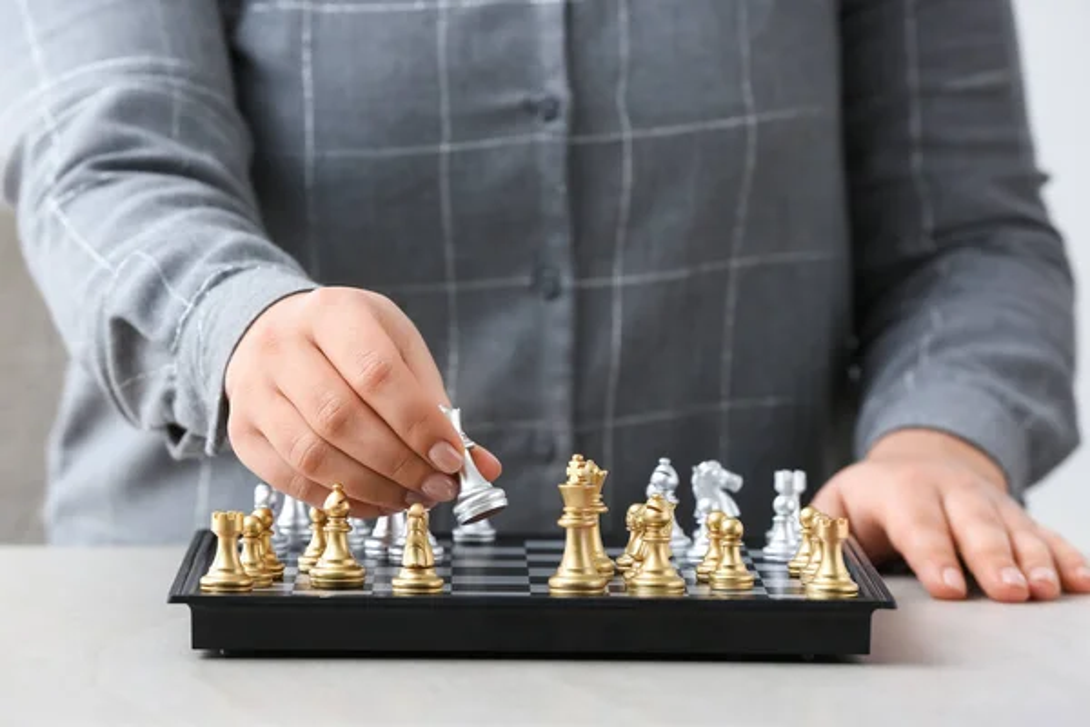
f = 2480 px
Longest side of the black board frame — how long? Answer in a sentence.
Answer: The longest measurement of the black board frame is around 26.7cm.
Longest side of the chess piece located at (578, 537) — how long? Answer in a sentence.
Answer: The longest measurement of the chess piece located at (578, 537) is around 5.3cm.
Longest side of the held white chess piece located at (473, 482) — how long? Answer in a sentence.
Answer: The longest measurement of the held white chess piece located at (473, 482) is around 4.3cm.
